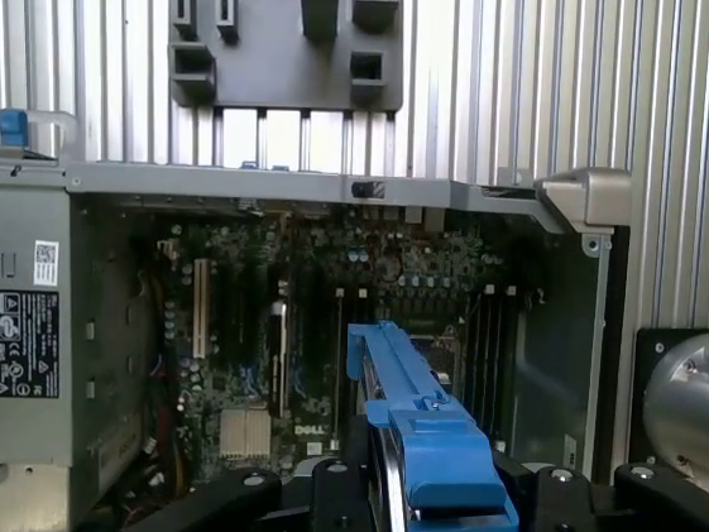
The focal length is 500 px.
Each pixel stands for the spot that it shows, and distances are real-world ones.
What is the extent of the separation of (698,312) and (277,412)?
0.444 m

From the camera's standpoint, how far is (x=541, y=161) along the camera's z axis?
481mm

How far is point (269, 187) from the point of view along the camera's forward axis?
298 mm

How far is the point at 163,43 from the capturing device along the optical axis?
1.499 feet

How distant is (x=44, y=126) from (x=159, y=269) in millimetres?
149

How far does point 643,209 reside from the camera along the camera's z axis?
0.497 metres

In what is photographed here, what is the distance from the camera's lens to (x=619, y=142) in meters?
0.488

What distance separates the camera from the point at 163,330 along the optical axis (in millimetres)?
447

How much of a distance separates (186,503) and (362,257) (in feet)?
1.171

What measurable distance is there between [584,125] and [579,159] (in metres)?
0.034

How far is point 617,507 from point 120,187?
0.936ft

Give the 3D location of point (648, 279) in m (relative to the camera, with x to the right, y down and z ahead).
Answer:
(0.303, 0.014, 0.503)

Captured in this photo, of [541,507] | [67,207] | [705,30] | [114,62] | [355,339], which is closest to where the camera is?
[541,507]

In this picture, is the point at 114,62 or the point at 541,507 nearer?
the point at 541,507

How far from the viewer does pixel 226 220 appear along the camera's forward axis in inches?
17.64

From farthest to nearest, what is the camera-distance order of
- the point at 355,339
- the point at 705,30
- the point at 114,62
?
the point at 705,30 > the point at 114,62 > the point at 355,339

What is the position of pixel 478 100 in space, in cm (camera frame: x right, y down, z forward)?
(11.7, -15.7, 47.6)

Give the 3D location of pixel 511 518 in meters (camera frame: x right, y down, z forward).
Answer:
(0.034, 0.055, 0.106)

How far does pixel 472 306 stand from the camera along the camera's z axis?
467mm

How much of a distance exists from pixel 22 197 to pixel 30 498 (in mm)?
182

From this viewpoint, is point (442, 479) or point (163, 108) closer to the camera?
point (442, 479)

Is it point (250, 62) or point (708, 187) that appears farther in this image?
point (708, 187)

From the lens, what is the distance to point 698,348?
48.4 centimetres
